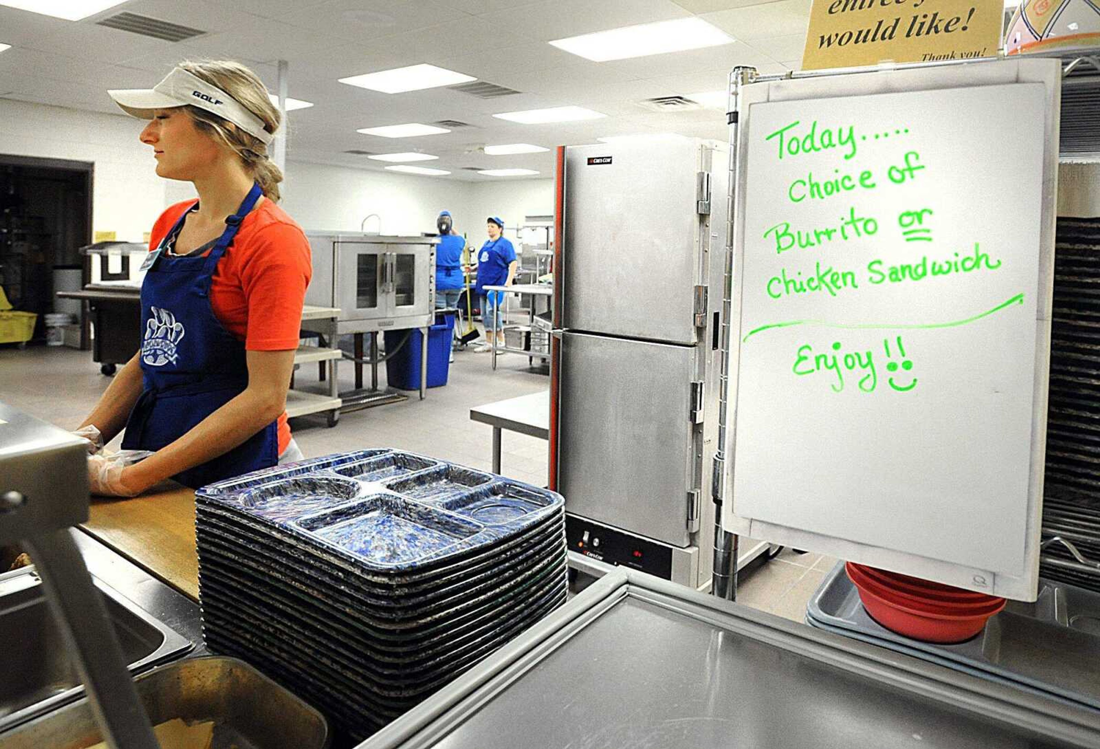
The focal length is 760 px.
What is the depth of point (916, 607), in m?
1.008
